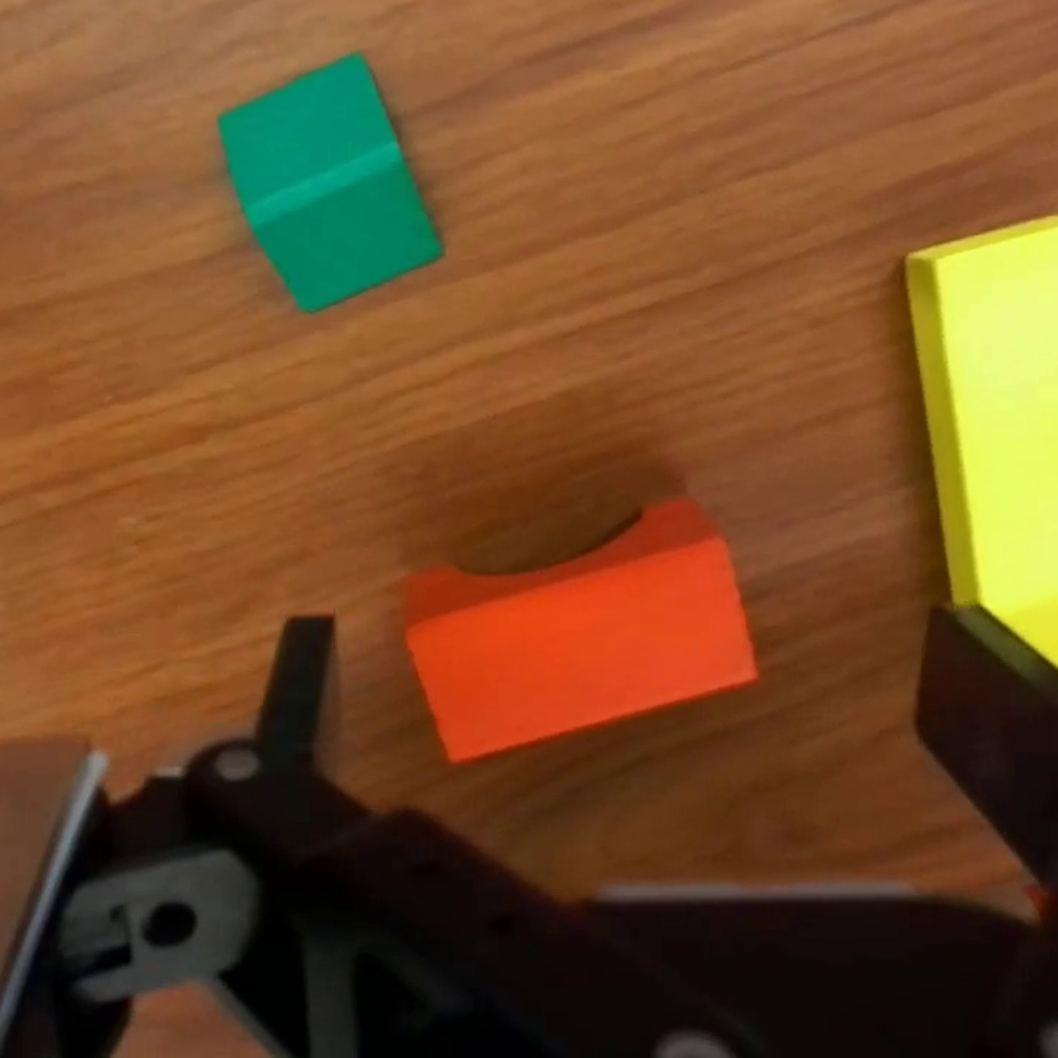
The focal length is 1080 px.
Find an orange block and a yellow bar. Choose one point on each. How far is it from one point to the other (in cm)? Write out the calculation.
Orange block: pixel (591, 654), depth ≈ 20.0 cm
Yellow bar: pixel (1041, 440), depth ≈ 19.8 cm
Offset in the image plane ≈ 9.1 cm
Depth offset = 20.0 - 19.8 = 0.2 cm
Total distance = sqrt(offset in the image plane^2 + depth offset^2) = sqrt(9.1^2 + 0.2^2) = 9.1 cm
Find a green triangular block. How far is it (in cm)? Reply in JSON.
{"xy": [335, 184], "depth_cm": 18.6}
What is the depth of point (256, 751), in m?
0.117
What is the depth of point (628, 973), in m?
0.075
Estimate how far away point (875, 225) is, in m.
0.207
